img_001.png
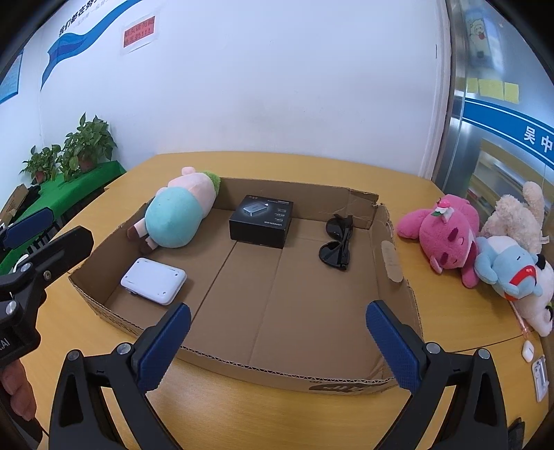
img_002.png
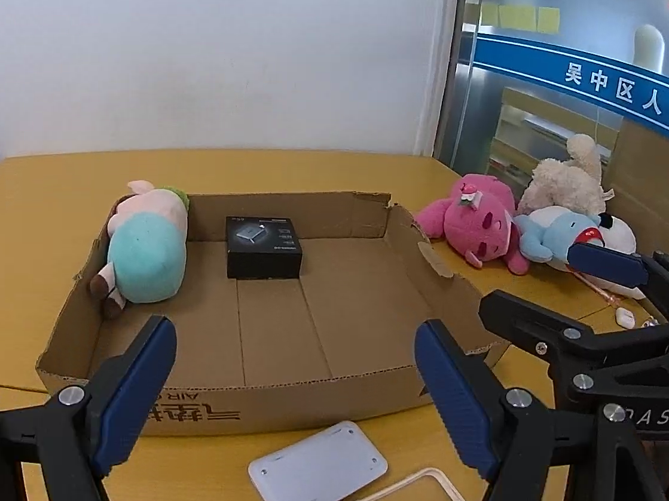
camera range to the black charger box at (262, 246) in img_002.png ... 19.0 inches
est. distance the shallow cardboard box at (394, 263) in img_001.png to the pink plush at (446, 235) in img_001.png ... 6.2 inches
